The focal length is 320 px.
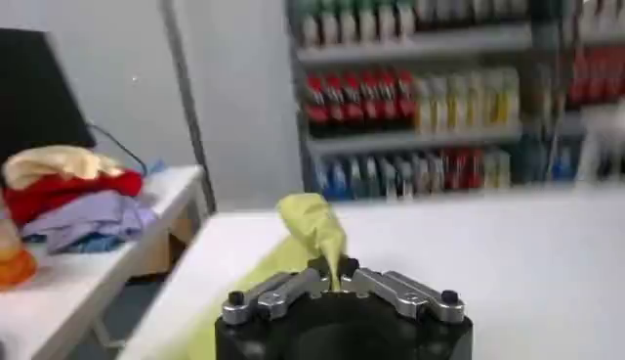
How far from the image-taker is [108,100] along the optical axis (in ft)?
5.980

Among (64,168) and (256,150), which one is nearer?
(64,168)

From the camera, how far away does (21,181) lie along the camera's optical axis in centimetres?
61.2

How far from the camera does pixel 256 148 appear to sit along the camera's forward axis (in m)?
1.941

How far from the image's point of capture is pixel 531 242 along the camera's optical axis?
0.501m

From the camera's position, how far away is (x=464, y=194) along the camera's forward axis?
1.427 m

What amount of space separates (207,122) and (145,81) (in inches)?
15.44

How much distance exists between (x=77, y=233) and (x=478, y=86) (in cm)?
138.7

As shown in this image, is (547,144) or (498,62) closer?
(547,144)

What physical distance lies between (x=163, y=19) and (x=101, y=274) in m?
1.607

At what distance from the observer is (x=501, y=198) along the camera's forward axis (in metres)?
0.631

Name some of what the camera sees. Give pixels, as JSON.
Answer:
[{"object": "shirt", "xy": [312, 227]}]

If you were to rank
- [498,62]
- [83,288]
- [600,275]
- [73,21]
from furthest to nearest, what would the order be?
[73,21] → [498,62] → [83,288] → [600,275]

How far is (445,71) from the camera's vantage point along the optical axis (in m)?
1.584

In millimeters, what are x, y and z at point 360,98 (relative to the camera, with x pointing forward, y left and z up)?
(1292, -190, 344)

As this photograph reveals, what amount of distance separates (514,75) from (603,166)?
55.4 cm

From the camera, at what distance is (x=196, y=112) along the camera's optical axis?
6.137 ft

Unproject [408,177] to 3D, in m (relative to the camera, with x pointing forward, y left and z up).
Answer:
(1.408, -0.416, 0.029)
